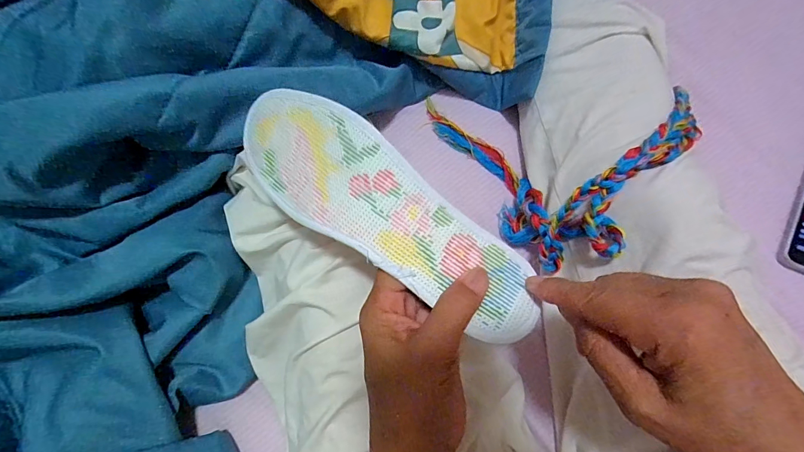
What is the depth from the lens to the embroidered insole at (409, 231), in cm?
24.3
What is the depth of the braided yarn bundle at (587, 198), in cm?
33.8
